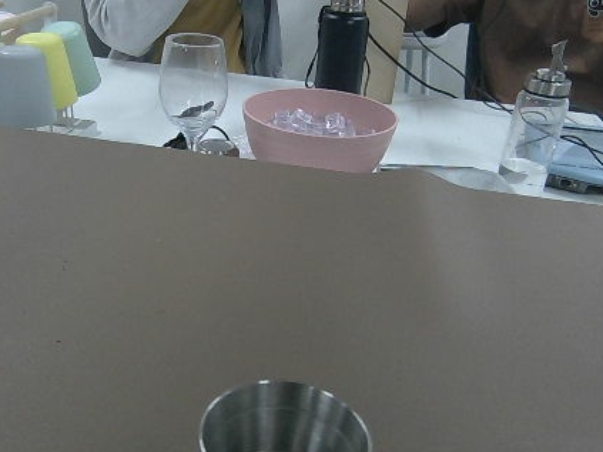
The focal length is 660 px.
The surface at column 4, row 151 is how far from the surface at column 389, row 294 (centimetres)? That's roughly 39.7 centimetres.
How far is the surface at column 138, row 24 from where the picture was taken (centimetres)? Depth: 127.0 centimetres.
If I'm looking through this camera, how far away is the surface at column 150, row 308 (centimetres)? Estimated at 42.1 centimetres.
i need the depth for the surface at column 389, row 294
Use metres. Close to 0.463 metres.
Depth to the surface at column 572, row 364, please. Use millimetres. Roughly 416 millimetres.
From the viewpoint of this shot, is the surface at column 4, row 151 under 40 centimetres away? No.
